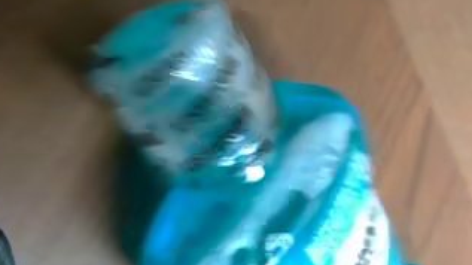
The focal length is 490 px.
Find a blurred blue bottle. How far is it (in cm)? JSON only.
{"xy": [256, 222], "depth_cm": 10.4}
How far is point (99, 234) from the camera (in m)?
0.116
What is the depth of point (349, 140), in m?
0.125
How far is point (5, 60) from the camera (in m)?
0.099
